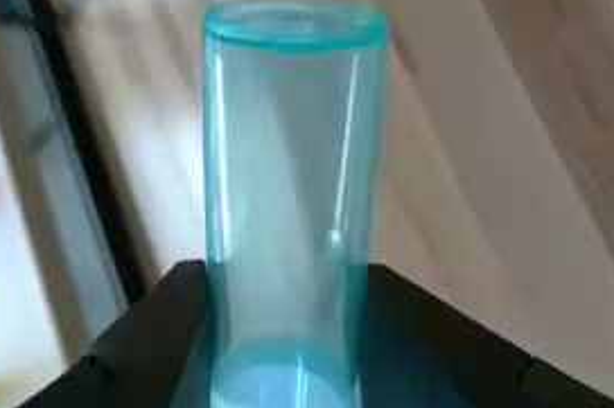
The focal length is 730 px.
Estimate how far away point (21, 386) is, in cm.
29.5
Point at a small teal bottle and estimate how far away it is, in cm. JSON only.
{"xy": [296, 50], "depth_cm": 8.3}
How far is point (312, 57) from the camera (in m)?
0.08
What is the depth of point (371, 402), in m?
0.09
